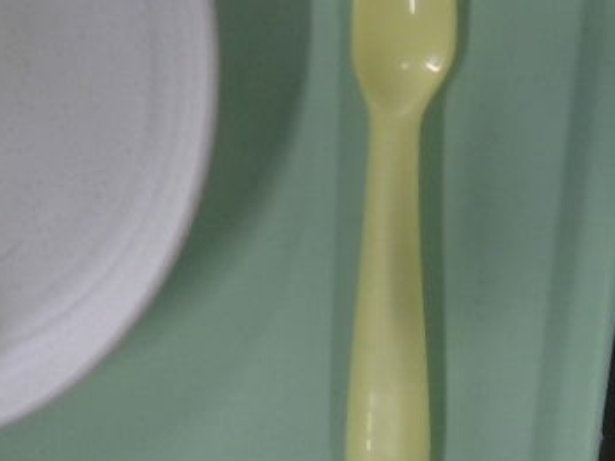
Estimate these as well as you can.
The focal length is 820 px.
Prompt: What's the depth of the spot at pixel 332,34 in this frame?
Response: It's about 202 millimeters away.

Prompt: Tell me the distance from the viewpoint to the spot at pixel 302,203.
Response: Maybe 211 millimeters.

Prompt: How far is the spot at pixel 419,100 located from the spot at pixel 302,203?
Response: About 40 millimeters.

